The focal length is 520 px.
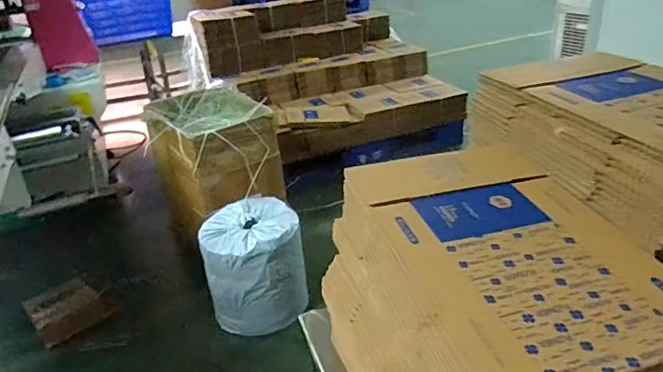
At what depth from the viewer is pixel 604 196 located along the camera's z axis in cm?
51.5

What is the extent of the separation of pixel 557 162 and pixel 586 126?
1.98 inches

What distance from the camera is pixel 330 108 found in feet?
9.528

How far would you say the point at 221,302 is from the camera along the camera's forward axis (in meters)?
1.769

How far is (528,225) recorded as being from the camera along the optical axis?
0.507 metres

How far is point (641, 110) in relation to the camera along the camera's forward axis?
1.801ft

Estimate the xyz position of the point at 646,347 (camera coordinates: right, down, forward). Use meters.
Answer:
(0.225, 0.115, 0.377)

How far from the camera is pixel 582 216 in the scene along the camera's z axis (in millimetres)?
515

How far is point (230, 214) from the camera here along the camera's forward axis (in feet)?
6.157

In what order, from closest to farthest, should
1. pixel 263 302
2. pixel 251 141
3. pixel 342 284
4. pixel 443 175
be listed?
pixel 443 175 → pixel 342 284 → pixel 263 302 → pixel 251 141

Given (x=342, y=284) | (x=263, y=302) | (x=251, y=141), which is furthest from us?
(x=251, y=141)

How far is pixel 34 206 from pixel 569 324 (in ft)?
6.347

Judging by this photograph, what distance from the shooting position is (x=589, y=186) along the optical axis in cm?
53.0

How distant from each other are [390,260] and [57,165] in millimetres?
1853

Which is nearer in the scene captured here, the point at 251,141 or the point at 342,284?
the point at 342,284

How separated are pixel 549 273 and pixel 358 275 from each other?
0.211m

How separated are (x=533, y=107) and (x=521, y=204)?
5.40 inches

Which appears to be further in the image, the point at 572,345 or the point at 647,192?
the point at 647,192

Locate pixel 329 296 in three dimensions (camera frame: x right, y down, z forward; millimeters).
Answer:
(-2, 144, 683)

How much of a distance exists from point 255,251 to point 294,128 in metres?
1.146

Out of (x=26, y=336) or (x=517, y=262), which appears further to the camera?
(x=26, y=336)

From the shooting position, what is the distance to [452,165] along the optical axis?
1.919 ft

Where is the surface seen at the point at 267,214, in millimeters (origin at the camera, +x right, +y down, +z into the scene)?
(-226, 99, 1836)
